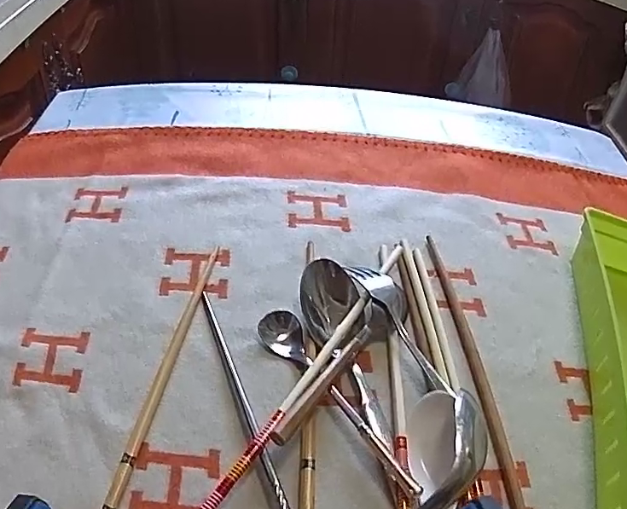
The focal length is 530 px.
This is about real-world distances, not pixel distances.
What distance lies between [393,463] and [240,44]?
98.9 cm

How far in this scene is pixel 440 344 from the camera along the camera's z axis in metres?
0.32

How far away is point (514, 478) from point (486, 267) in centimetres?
16.6

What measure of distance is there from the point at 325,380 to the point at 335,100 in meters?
0.35

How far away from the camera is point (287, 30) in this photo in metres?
1.03

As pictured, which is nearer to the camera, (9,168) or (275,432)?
(275,432)

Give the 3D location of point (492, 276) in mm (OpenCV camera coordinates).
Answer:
(132, 13, 373)

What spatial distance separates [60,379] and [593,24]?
1.22 metres

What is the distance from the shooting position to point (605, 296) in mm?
312

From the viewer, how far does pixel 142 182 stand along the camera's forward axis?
1.361 feet

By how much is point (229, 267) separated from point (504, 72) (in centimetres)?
95.8

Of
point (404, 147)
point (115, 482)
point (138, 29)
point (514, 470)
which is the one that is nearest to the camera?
point (115, 482)

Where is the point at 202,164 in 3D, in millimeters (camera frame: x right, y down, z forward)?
(-92, -78, 436)

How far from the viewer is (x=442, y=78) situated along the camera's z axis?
1.11 m

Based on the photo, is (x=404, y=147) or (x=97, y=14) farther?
(x=97, y=14)

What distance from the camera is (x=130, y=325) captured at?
0.31 m

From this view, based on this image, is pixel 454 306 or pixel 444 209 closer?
pixel 454 306

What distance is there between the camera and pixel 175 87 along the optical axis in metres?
0.55

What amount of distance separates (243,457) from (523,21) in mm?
1098

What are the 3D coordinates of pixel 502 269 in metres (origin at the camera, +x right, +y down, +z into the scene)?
(0.143, 0.008, 0.378)

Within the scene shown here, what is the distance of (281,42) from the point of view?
104.8 centimetres

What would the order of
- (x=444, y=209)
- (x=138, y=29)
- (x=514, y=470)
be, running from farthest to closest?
(x=138, y=29) → (x=444, y=209) → (x=514, y=470)

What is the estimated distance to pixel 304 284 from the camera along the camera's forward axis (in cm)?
32.1
